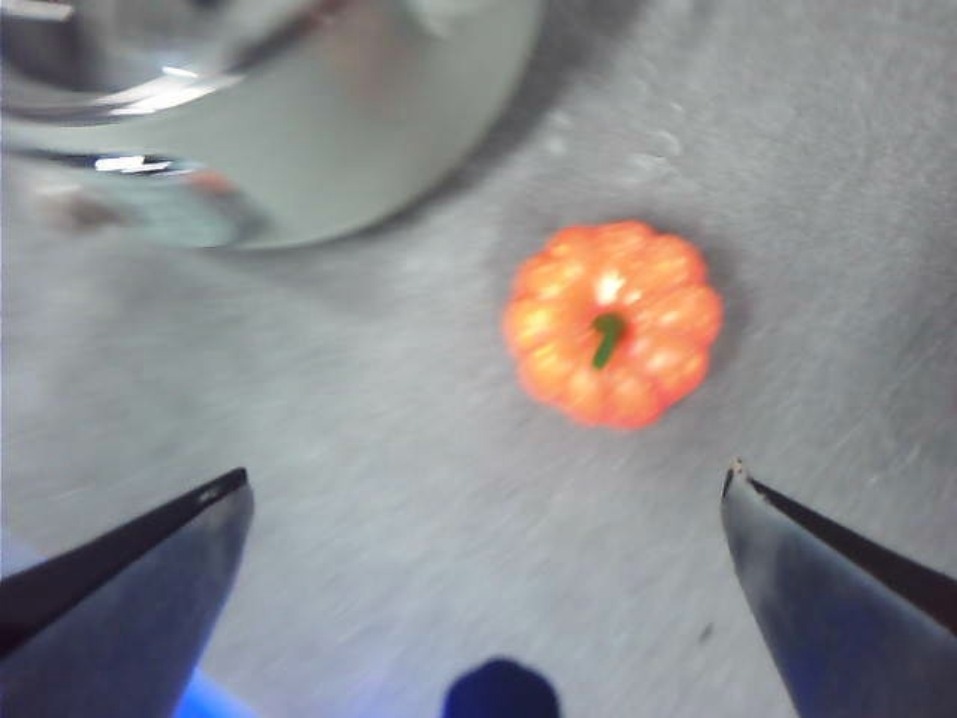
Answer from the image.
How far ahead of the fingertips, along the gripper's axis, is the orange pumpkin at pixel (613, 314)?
~4.8 in
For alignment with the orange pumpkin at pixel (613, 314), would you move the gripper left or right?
right
